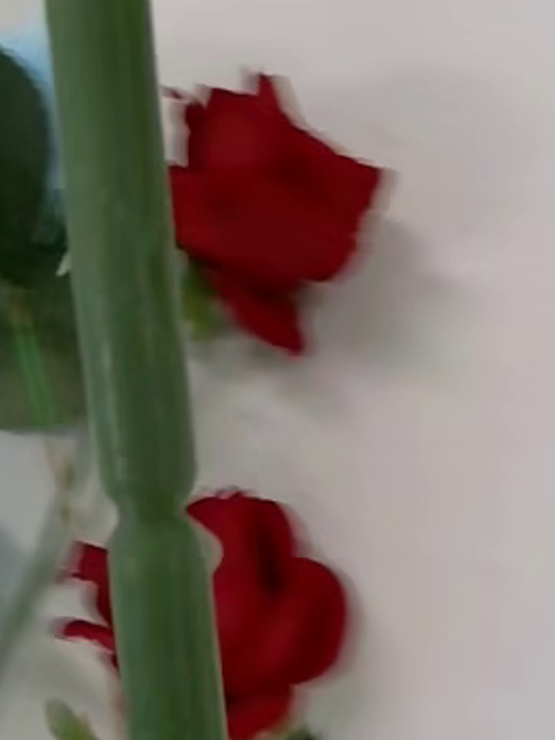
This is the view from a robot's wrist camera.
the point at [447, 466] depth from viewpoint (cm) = 27.3
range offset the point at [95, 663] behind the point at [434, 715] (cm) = 5.1
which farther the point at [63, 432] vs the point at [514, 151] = point at [63, 432]
